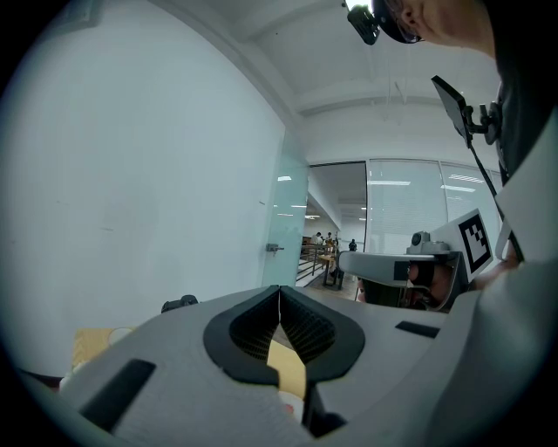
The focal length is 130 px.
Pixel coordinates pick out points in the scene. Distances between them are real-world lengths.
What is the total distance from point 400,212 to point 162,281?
232.8 cm

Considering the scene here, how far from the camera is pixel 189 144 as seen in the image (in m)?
0.620

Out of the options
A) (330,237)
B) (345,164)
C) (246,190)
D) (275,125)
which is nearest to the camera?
(246,190)

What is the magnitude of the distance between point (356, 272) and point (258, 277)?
49.46 inches

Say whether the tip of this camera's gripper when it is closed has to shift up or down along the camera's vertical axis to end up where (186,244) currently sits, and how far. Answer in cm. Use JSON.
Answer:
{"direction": "down", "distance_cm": 8.1}

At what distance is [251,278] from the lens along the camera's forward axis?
115.6 cm

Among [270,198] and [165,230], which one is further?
[270,198]

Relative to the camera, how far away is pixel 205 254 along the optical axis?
0.775 meters

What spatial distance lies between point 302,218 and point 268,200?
751 mm

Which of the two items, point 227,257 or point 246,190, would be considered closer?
point 227,257

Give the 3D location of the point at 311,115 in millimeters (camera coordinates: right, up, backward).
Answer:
(633, 2067, -2115)

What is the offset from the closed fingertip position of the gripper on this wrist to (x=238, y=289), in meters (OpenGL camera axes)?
(-0.353, -0.521, -0.910)

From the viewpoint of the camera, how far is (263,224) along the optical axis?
49.95 inches

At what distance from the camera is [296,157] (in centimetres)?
160.8

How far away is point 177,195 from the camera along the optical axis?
0.610m

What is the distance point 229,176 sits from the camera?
2.943 feet

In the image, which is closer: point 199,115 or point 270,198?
point 199,115

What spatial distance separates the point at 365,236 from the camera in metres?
1.479

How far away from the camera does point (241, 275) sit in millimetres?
1056

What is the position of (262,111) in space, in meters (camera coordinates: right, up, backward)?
(-0.165, 1.125, -1.103)

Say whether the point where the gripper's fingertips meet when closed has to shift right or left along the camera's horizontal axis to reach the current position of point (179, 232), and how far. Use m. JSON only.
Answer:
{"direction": "left", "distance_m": 0.566}

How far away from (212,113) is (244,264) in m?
1.186

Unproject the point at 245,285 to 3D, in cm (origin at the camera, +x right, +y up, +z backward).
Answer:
(-30.2, -57.6, -109.3)

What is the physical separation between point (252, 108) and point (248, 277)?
1554mm

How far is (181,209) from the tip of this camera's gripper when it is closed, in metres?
0.774

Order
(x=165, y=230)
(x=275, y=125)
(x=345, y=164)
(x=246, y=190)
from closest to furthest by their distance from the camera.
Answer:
(x=165, y=230)
(x=246, y=190)
(x=275, y=125)
(x=345, y=164)

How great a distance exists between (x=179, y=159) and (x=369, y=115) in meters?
2.722
